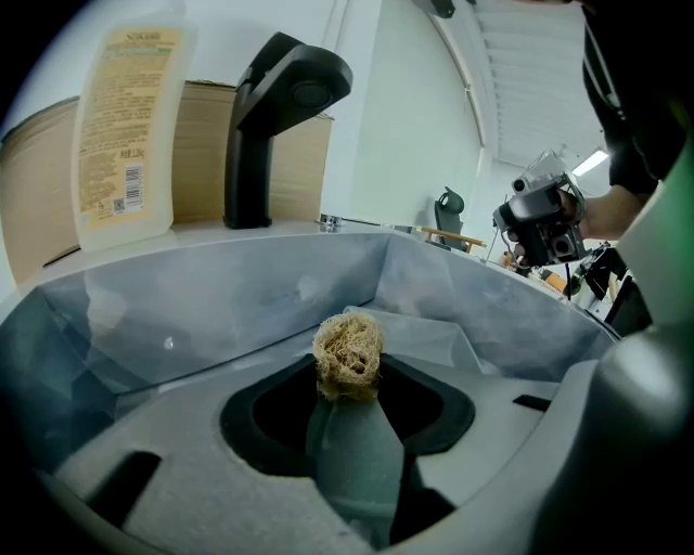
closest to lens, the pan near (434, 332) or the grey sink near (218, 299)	The grey sink.
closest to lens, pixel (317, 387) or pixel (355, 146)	Pixel (317, 387).
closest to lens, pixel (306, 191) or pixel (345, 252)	Pixel (345, 252).
